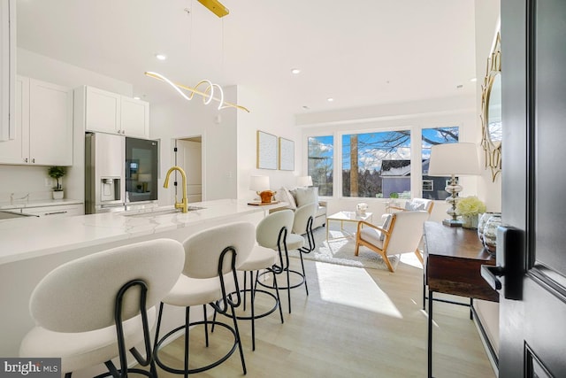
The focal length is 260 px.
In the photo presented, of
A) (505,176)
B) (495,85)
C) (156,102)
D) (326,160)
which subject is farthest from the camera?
(326,160)

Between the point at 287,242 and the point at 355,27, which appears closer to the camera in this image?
the point at 287,242

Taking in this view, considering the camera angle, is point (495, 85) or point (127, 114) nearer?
point (495, 85)

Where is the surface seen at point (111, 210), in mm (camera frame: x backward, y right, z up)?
(-3512, -2283, -283)

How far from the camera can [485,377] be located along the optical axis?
153 centimetres

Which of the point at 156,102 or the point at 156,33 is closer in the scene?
the point at 156,33

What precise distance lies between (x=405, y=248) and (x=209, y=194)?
3431 millimetres

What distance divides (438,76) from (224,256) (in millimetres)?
4567

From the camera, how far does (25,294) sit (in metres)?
1.14

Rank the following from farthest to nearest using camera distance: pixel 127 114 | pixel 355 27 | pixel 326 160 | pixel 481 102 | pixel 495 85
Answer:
pixel 326 160, pixel 127 114, pixel 355 27, pixel 481 102, pixel 495 85

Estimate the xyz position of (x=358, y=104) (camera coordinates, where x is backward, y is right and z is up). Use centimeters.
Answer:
(-579, 166, 187)

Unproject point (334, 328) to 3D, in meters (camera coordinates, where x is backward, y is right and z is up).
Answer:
(-2.03, 0.40, -1.08)

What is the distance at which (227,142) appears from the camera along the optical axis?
4754 mm

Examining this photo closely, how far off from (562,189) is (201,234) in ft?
3.80

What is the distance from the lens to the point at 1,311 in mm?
1079

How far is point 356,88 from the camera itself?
482 centimetres

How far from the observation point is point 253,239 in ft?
4.88

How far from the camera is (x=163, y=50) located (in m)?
3.35

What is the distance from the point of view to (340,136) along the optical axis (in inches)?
272

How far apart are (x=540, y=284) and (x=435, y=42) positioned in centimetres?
364

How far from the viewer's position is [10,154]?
2.95 meters

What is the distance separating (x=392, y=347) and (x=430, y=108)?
504 cm

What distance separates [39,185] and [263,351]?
3.66 m
